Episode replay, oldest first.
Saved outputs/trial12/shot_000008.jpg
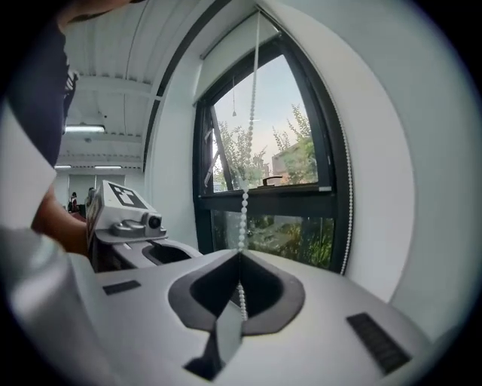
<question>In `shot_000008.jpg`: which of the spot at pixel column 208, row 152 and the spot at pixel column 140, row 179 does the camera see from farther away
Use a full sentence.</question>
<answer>Looking at the spot at pixel column 208, row 152 and the spot at pixel column 140, row 179, the one further back is the spot at pixel column 140, row 179.</answer>
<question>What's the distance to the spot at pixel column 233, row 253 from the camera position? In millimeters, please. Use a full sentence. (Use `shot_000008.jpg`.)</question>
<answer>The spot at pixel column 233, row 253 appears at a camera distance of 97 mm.</answer>
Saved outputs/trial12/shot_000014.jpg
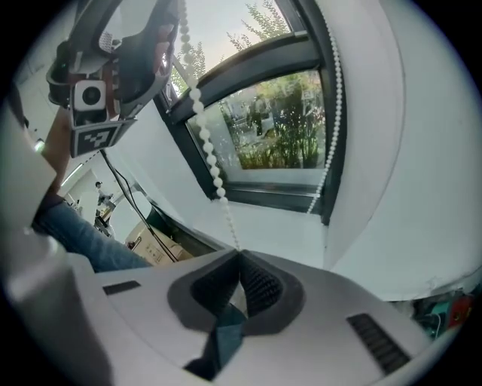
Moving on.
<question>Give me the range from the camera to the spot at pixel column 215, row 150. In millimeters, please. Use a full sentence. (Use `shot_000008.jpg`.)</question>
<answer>The picture puts the spot at pixel column 215, row 150 at a depth of 822 mm.</answer>
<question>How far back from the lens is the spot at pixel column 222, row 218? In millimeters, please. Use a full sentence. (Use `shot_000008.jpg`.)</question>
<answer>From the lens, the spot at pixel column 222, row 218 is about 843 mm away.</answer>
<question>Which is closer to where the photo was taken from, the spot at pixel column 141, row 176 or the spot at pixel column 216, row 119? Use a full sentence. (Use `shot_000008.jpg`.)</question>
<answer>Between the spot at pixel column 141, row 176 and the spot at pixel column 216, row 119, the one closer to the camera is the spot at pixel column 216, row 119.</answer>
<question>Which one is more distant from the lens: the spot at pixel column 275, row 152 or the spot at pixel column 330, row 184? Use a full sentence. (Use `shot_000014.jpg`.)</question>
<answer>Measured from the camera, the farther of the spot at pixel column 275, row 152 and the spot at pixel column 330, row 184 is the spot at pixel column 275, row 152.</answer>
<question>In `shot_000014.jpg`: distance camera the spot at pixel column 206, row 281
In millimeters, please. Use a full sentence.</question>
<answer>Looking through the camera, the spot at pixel column 206, row 281 is about 60 mm away.</answer>
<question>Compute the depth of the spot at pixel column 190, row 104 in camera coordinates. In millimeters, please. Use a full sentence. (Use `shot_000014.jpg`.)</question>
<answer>The z-distance from the camera to the spot at pixel column 190, row 104 is 410 mm.</answer>
